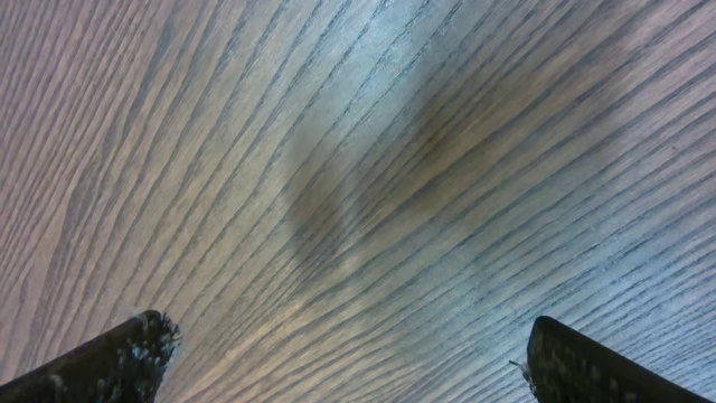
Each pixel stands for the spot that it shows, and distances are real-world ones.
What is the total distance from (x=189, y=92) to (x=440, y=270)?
13.4 cm

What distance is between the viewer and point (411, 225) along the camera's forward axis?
153mm

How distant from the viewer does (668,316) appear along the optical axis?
0.140 metres

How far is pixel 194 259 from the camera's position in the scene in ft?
0.614

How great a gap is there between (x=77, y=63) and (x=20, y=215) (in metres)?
0.105

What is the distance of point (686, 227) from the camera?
129mm

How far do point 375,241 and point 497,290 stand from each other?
0.056 m

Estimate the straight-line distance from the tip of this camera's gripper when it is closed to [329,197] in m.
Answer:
0.074

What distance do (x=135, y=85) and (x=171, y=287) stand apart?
0.105 meters

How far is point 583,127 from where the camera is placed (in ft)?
0.415

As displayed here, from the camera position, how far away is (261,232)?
17.2 cm

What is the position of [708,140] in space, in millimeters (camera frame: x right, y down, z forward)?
(117, -20, 119)

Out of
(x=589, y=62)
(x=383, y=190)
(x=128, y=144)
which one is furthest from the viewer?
(x=128, y=144)

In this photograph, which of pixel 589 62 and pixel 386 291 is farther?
pixel 386 291

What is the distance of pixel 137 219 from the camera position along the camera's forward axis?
0.617ft

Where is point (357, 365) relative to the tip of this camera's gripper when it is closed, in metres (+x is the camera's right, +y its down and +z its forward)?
(0.002, 0.049, 0.089)

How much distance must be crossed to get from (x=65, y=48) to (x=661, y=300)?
0.276 m

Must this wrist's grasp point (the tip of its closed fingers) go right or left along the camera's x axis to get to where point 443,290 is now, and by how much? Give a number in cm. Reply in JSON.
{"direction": "right", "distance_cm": 3.9}

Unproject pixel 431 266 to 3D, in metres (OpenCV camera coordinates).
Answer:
(0.033, 0.029, 0.157)

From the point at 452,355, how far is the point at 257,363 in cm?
10.5

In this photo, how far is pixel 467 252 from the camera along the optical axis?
151mm

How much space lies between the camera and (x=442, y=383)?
0.175 meters

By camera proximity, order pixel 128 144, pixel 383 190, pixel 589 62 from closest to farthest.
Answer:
pixel 589 62 → pixel 383 190 → pixel 128 144

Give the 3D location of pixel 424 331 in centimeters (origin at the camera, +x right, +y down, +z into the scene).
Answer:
(3.2, 6.1, 16.8)

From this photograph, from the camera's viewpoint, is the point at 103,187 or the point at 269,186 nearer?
the point at 269,186

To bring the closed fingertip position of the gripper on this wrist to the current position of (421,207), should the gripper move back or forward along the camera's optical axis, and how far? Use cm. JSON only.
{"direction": "forward", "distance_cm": 5.5}

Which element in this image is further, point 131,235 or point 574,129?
point 131,235
